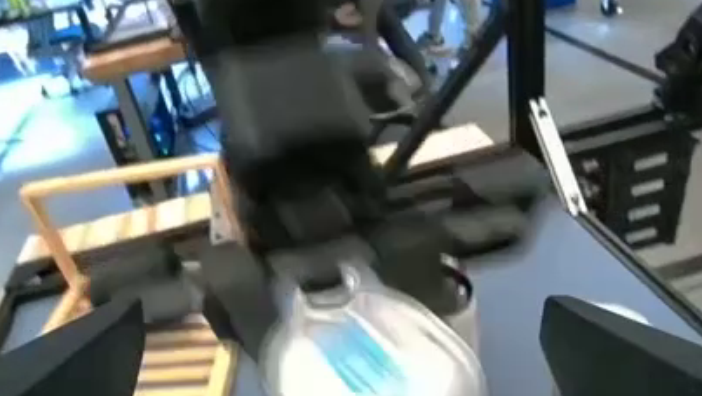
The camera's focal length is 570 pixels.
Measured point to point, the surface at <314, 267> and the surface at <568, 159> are 72.3cm apart.
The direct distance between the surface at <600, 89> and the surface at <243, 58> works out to 302.9cm.
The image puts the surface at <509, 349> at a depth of 53.8cm.
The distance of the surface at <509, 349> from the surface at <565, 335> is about 46.3cm.
